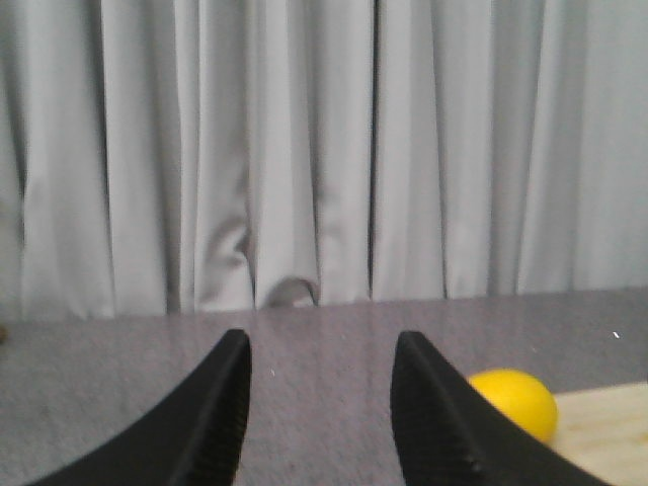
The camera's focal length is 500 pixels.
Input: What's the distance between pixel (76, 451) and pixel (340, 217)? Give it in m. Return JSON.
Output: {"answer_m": 0.449}
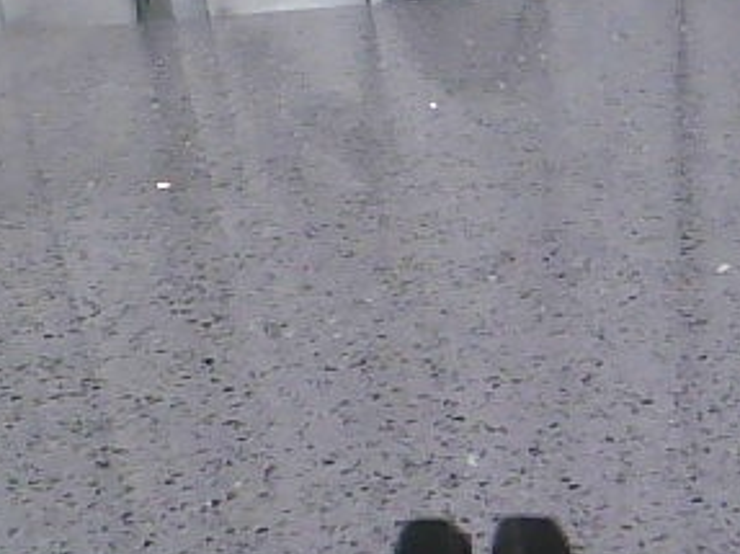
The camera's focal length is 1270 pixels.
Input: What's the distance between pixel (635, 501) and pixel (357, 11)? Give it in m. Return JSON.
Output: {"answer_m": 0.478}
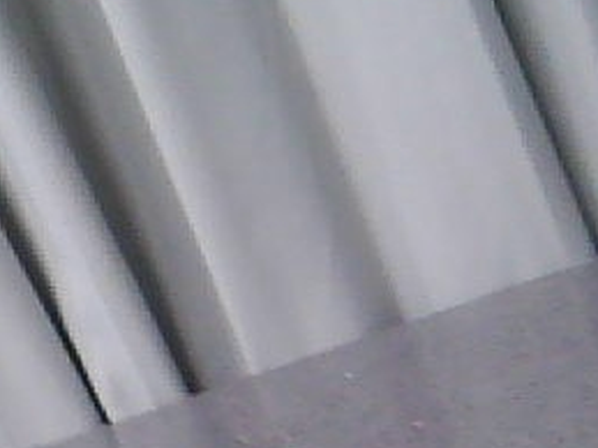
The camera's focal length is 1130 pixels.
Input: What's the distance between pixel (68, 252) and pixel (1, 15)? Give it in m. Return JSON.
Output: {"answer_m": 0.168}
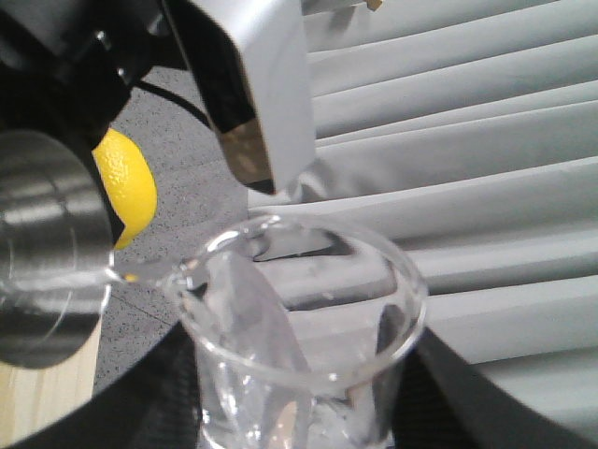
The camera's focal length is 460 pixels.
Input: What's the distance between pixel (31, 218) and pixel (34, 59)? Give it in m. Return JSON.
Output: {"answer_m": 0.038}
